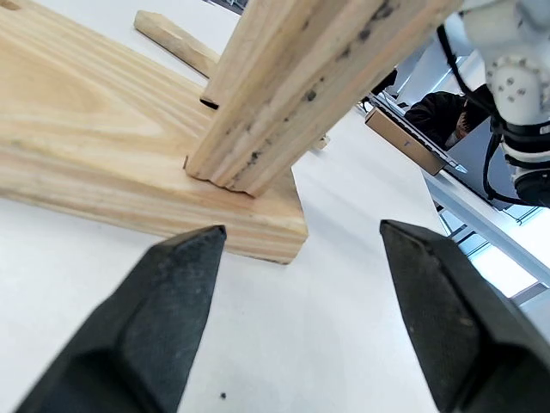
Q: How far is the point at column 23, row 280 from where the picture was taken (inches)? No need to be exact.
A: Depth: 4 inches.
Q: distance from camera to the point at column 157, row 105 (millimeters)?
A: The camera is 157 millimeters from the point at column 157, row 105.
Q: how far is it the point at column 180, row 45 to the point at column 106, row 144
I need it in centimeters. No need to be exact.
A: Estimated: 22 centimeters.
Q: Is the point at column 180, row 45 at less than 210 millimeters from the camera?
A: No
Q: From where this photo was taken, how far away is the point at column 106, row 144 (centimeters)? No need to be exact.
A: It's roughly 11 centimeters from the lens.
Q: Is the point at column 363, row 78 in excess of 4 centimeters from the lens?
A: Yes
